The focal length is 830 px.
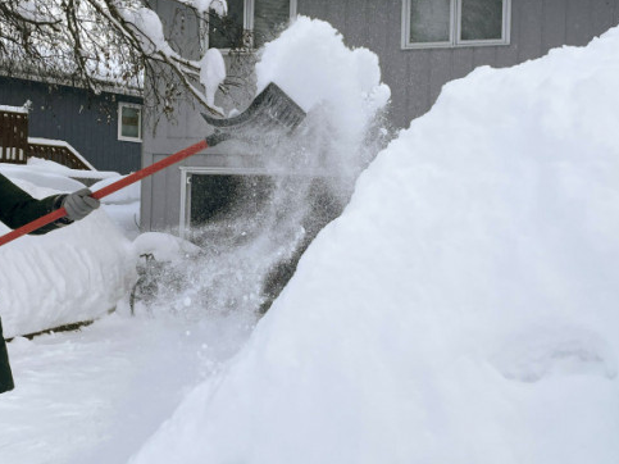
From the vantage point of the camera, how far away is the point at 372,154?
325 inches

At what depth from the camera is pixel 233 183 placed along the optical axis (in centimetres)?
1266

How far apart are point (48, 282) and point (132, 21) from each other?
2.77 meters

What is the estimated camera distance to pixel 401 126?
34.2 feet

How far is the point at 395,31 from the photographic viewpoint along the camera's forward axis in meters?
10.8

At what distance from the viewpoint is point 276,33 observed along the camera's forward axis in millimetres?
11183

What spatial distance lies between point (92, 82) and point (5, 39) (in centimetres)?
124

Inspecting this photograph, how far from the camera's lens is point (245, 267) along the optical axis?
977 centimetres

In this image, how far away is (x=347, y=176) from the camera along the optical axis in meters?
7.74

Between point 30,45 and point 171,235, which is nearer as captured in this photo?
point 30,45

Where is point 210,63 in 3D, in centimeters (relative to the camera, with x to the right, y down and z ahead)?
(-104, -177, 879)

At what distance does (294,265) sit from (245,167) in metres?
2.33

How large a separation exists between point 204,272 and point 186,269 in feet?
0.90

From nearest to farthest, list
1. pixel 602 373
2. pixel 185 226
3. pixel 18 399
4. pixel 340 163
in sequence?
pixel 602 373 < pixel 18 399 < pixel 340 163 < pixel 185 226

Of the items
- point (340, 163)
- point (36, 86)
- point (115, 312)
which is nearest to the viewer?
point (340, 163)

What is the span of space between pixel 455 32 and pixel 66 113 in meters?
12.8

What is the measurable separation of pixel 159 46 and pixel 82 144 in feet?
42.8

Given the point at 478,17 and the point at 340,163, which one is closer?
the point at 340,163

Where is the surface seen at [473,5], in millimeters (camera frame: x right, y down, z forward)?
(2036, -2814, 10627)

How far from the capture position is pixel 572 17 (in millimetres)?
10254

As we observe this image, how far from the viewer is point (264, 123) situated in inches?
141

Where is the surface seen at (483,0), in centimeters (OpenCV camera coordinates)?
(216, -287, 1060)

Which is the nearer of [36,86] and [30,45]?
[30,45]
